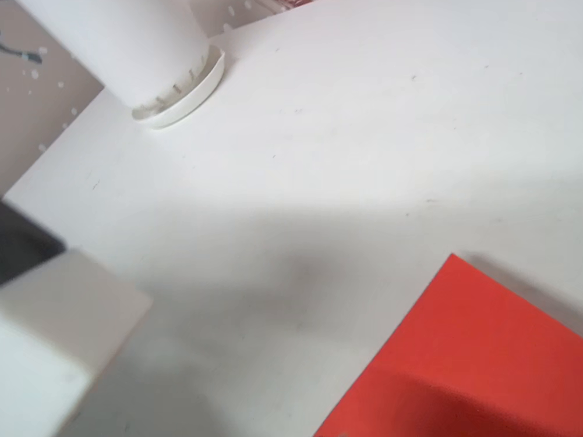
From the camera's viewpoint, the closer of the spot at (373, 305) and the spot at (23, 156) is the spot at (373, 305).
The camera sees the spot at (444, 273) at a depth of 16 centimetres.
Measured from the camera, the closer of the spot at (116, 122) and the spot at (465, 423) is the spot at (465, 423).
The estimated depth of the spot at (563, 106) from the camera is 18 centimetres.
